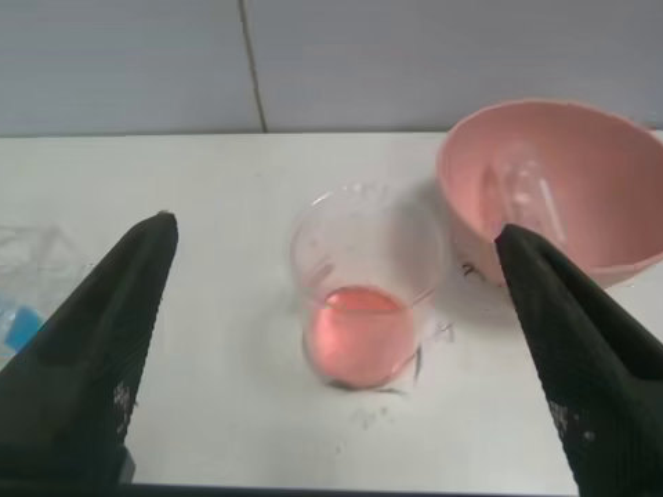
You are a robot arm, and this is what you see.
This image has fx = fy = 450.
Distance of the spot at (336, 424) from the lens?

Roughly 272 mm.

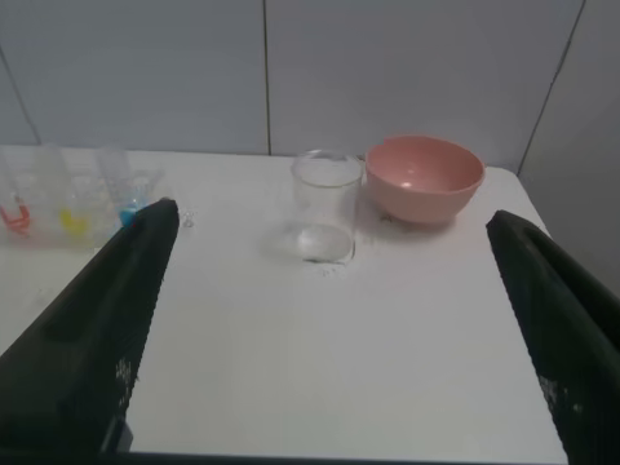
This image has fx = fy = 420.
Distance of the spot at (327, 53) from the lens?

Roughly 576 mm.

